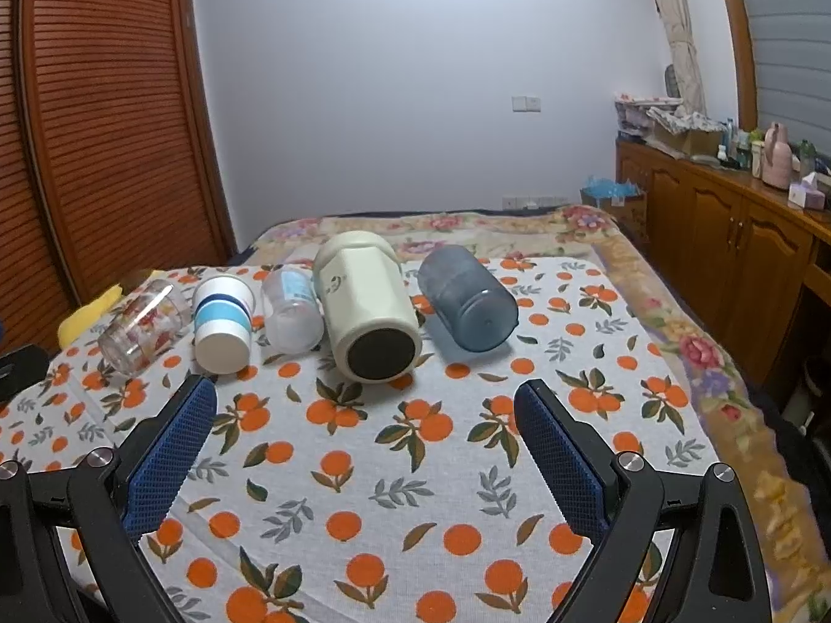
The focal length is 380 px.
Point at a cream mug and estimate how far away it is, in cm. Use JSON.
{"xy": [370, 314], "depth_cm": 27.3}
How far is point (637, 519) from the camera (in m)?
0.044
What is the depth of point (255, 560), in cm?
16.5
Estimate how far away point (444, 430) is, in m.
0.247
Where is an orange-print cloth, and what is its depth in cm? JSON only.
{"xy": [376, 480], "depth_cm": 21.7}
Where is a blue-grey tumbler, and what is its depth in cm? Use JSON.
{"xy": [468, 299], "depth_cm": 30.3}
